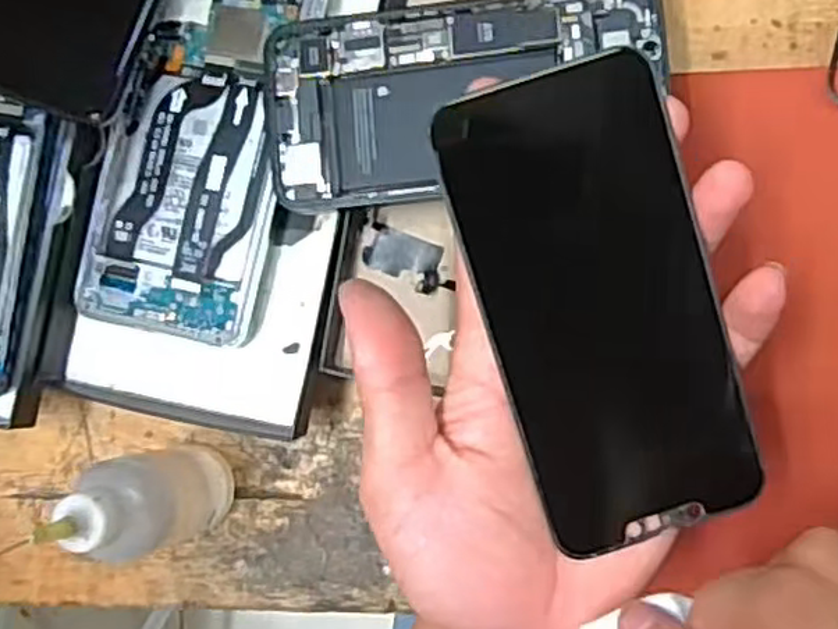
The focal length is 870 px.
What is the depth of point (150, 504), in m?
0.294
